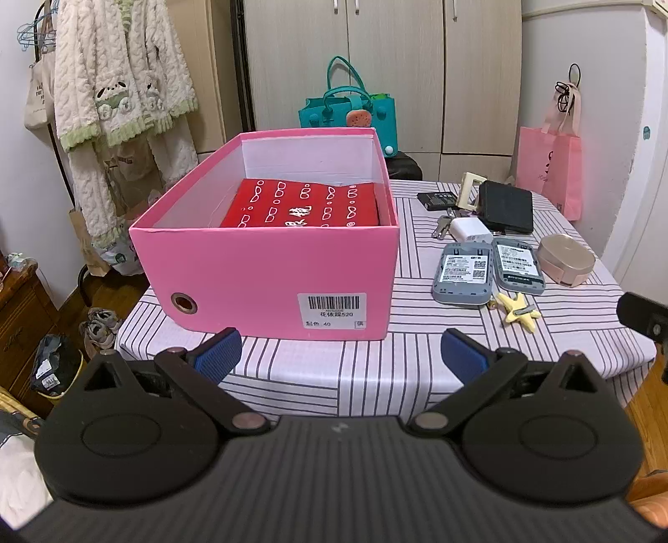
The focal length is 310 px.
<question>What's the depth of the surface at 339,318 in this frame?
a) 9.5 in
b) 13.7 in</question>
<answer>a</answer>
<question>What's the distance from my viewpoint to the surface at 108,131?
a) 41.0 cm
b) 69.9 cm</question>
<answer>b</answer>
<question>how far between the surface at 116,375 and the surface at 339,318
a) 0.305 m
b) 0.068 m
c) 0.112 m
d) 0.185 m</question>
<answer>d</answer>
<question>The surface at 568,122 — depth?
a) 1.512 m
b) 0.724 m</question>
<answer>b</answer>
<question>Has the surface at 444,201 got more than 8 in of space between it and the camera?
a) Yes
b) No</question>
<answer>a</answer>
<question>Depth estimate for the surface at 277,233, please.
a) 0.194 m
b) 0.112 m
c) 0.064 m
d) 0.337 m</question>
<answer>a</answer>
